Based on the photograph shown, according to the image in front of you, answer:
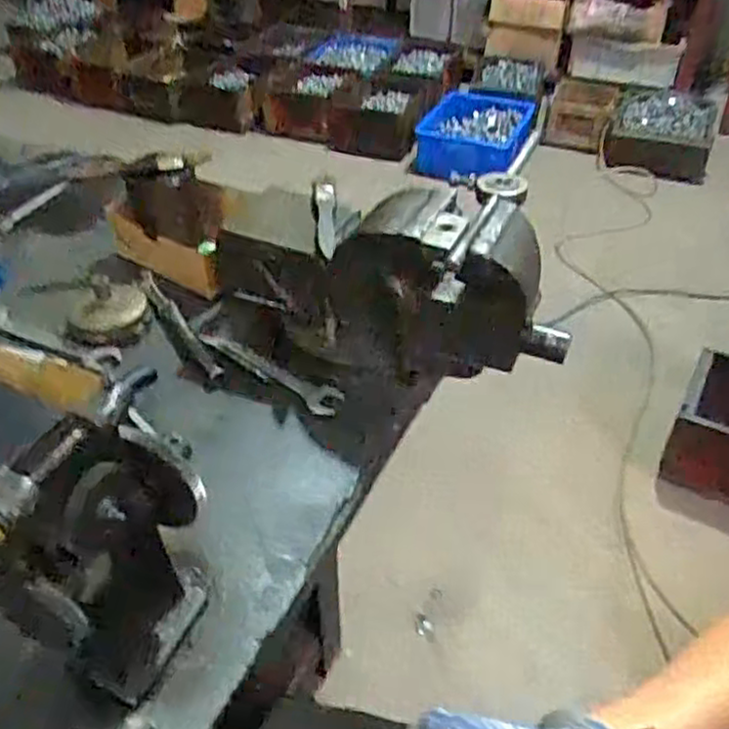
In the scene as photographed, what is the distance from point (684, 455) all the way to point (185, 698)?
43.55 inches

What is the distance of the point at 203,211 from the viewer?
828 millimetres

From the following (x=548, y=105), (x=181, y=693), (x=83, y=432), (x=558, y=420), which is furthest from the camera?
(x=548, y=105)

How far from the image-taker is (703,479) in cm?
132.5

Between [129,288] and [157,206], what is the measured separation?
131mm

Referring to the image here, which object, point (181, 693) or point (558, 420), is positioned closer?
point (181, 693)

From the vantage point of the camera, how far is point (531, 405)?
5.708 ft

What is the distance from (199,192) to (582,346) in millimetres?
1251

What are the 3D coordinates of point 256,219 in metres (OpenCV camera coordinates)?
(-0.124, -0.167, 0.842)

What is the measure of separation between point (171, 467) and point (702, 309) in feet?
5.845

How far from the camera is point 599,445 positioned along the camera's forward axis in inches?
70.01

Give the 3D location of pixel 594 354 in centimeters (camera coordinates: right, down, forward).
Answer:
(57.3, -2.6, 181.9)

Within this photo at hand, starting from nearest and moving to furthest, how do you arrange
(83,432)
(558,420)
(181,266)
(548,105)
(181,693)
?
(83,432) → (181,693) → (181,266) → (558,420) → (548,105)

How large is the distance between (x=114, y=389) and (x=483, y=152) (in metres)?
2.244

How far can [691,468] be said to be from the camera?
4.335ft

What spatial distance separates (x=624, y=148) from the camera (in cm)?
254.6

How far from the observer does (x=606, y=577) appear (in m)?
1.366

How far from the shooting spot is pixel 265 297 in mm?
698

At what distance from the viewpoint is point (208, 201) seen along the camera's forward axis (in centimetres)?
82.3

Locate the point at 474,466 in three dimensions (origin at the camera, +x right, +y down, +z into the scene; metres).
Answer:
(0.257, 0.239, 1.709)

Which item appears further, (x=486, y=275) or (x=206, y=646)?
(x=486, y=275)

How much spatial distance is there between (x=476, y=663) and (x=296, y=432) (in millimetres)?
691

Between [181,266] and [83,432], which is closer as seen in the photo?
[83,432]
